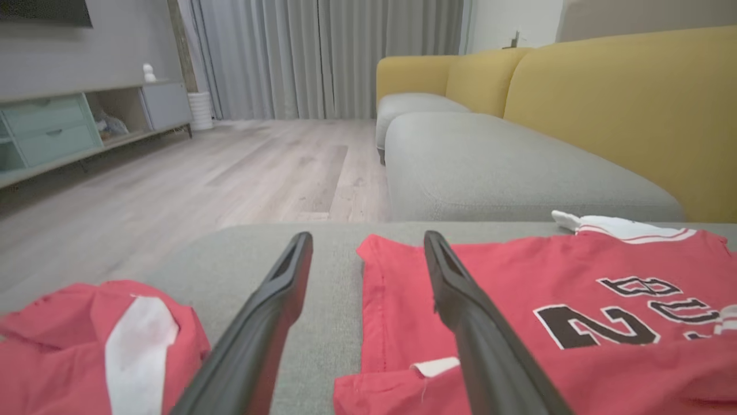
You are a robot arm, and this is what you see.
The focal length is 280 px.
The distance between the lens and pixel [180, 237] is 107.4 centimetres.
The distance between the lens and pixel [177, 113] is 237.0 centimetres.
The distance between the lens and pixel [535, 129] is 118.2 centimetres.
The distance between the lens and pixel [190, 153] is 216.3 centimetres.
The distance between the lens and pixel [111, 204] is 134.3 centimetres.
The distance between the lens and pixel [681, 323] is 20.6 centimetres.
